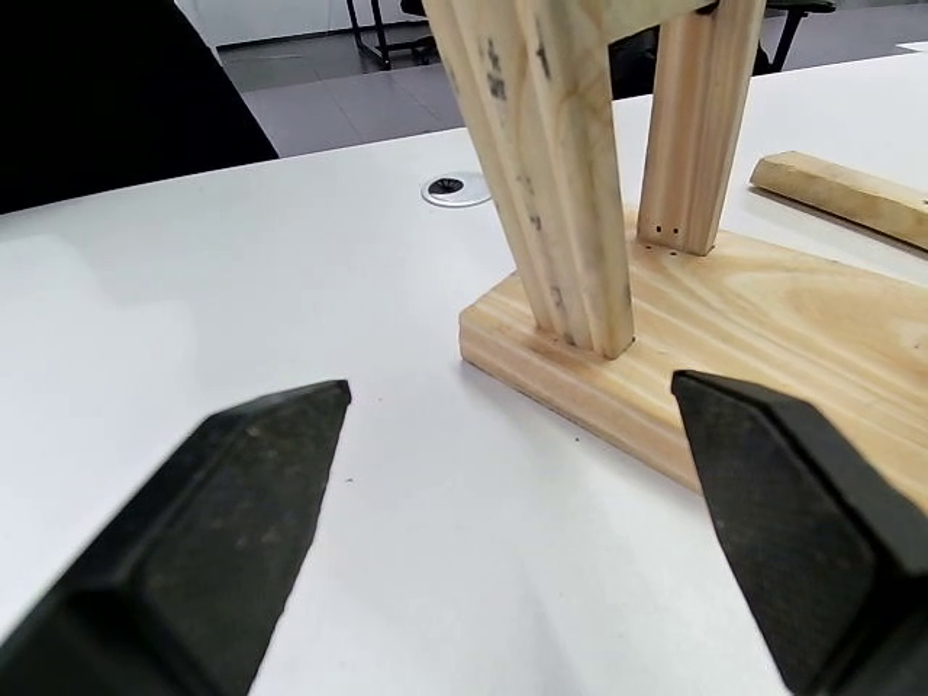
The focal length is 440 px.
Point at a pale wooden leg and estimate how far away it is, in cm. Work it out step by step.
Location: (706, 51)
Edge pixels: (653, 113), (739, 129)
Span in pixels = sqrt((739 - 653)**2 + (129 - 113)**2) = 87 px
Real span ~ 3.6 cm
Depth = focal length * real span / span in pixels = 440 * 3.6 / 87 = 18.2 cm
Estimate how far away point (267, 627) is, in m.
0.067
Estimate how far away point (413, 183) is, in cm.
35.5
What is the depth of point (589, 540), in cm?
15.3
